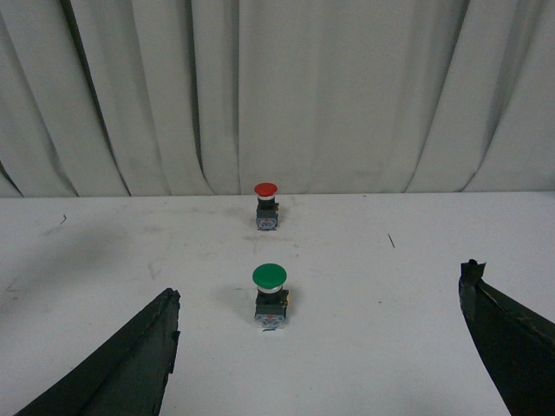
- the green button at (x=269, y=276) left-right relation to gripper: Left.
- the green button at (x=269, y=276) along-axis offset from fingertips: 220 mm.
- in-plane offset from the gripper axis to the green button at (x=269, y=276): 18 mm left, 184 mm down.
